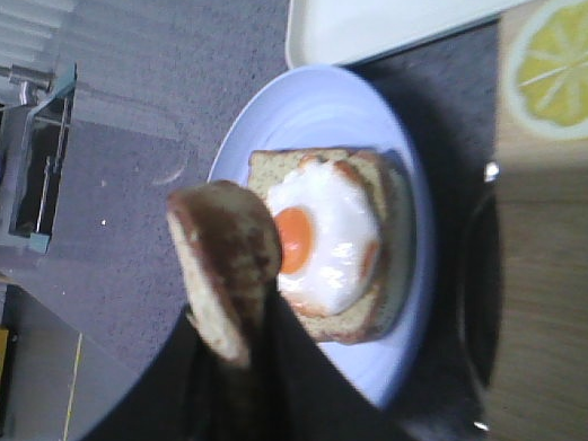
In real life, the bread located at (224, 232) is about 3.1 centimeters long.
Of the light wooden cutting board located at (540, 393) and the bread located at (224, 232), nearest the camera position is the bread.
